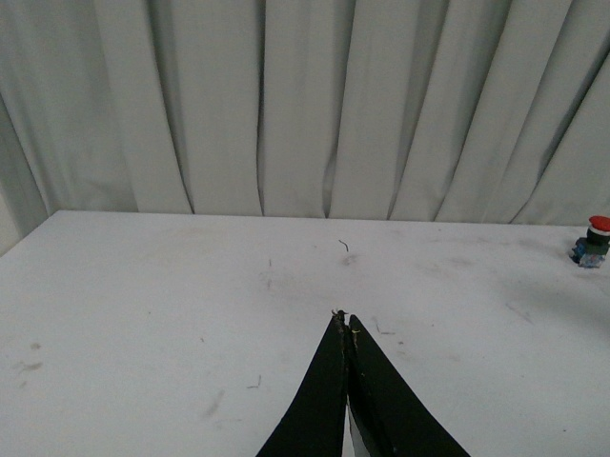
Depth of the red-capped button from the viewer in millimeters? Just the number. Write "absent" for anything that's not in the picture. 574
